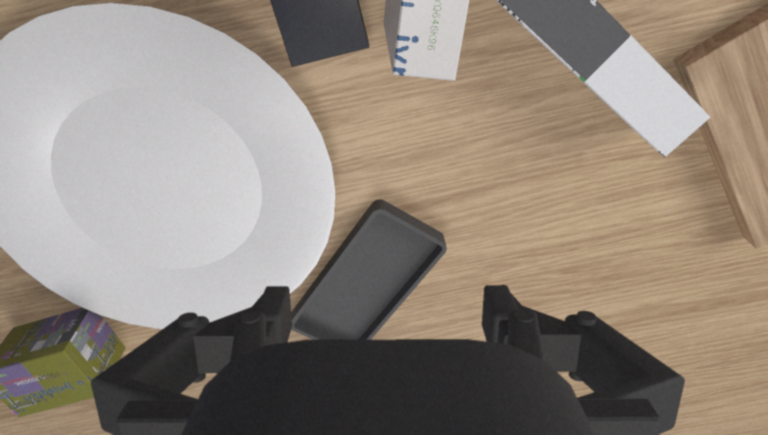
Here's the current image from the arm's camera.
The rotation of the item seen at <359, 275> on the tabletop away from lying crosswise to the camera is 56°.
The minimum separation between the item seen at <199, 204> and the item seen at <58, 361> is 7 millimetres.
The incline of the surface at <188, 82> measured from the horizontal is 17°.
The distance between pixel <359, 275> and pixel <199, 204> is 138 millimetres.
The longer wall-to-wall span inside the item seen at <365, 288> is 133 millimetres.
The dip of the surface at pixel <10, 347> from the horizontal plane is 90°.
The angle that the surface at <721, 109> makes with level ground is 0°.
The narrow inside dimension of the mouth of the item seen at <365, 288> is 61 millimetres.
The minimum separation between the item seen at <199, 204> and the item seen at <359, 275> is 11 millimetres.
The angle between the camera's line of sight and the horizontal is 59°.
